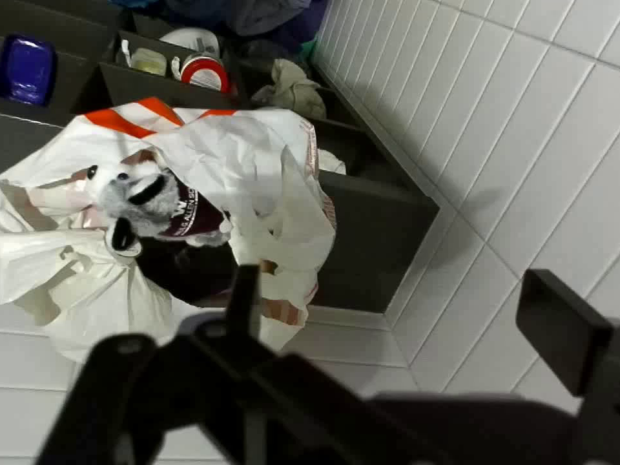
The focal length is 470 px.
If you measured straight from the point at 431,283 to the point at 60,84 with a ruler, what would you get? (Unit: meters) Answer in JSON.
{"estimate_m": 0.654}
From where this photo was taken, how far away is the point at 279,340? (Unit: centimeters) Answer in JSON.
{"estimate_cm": 48.3}
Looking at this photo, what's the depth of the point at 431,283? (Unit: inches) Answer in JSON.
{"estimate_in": 27.5}
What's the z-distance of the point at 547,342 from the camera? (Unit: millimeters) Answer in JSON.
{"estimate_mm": 143}
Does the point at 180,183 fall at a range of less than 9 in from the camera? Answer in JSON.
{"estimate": false}
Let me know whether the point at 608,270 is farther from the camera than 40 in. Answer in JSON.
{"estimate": false}
